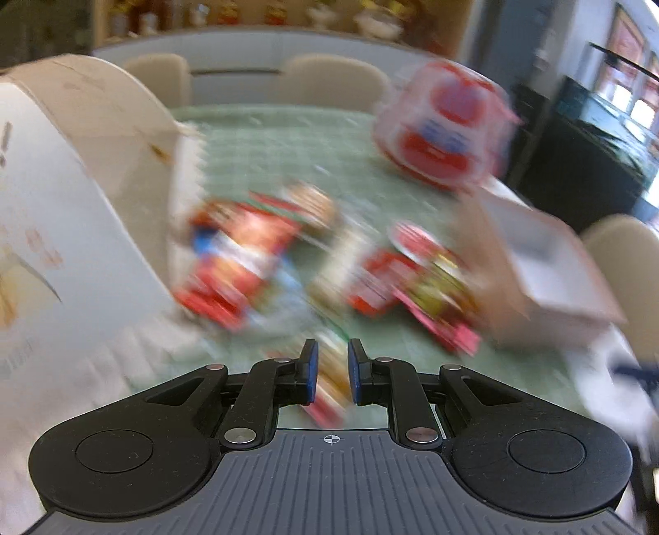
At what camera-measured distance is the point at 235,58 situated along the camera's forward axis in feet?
3.25

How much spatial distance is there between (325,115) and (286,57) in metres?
0.74

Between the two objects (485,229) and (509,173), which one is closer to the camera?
(485,229)

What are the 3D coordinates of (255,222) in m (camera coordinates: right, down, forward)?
(-0.072, -0.048, 0.288)

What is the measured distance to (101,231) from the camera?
182mm

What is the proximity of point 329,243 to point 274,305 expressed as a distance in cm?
11.0

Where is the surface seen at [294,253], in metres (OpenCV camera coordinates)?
(-0.038, -0.020, 0.324)

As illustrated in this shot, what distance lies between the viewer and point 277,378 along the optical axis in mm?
92

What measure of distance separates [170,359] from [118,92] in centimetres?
43.0

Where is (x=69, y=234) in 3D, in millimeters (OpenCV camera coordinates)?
(-189, -27, 163)

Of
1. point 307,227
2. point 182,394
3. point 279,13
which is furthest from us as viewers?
point 279,13

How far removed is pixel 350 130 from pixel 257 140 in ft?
0.65

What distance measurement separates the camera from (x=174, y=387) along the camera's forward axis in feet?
0.25

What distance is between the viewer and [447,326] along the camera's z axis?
0.27 metres

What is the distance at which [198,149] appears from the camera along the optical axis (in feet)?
1.49

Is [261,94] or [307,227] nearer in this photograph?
[307,227]

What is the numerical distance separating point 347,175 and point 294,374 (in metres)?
0.41

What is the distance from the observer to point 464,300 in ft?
0.98

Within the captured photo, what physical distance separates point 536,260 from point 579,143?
1.89 metres

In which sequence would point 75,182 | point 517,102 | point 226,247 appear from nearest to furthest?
1. point 75,182
2. point 226,247
3. point 517,102

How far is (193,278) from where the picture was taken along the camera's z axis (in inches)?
10.02

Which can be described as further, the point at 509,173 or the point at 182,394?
the point at 509,173

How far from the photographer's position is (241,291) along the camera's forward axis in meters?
0.25
